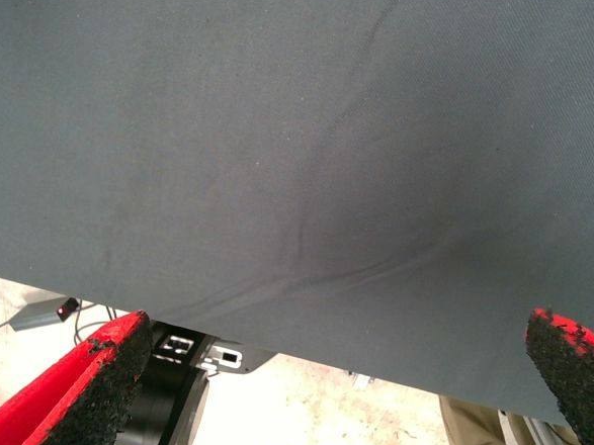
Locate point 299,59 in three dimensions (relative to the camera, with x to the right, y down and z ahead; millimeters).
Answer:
(1, -84, 198)

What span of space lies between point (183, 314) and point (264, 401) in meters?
1.33

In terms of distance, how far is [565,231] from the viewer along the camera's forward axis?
0.22 m

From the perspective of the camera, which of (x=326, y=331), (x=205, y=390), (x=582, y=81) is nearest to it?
(x=582, y=81)

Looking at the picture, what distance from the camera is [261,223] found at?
0.24 meters

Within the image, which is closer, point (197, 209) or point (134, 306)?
point (197, 209)

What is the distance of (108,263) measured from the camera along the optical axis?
0.857 feet

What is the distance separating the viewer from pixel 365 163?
0.713ft

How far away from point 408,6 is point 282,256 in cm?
15.3

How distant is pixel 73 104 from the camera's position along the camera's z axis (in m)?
0.22

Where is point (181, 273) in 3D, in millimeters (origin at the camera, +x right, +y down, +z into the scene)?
(-76, 34, 259)

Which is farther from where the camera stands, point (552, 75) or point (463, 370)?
point (463, 370)

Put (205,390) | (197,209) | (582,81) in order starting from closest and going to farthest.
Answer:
(582,81) → (197,209) → (205,390)

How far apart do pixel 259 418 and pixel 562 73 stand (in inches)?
61.95

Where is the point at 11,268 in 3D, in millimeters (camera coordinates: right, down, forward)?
(-197, 32, 271)

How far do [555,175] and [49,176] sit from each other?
0.29m

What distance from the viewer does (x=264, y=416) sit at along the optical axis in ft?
4.88

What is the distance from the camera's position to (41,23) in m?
0.20

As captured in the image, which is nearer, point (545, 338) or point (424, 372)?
point (545, 338)

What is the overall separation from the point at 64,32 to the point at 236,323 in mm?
199

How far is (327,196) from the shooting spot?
22.8 cm

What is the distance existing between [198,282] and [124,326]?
176 millimetres

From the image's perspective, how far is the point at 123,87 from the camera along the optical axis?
0.21 metres
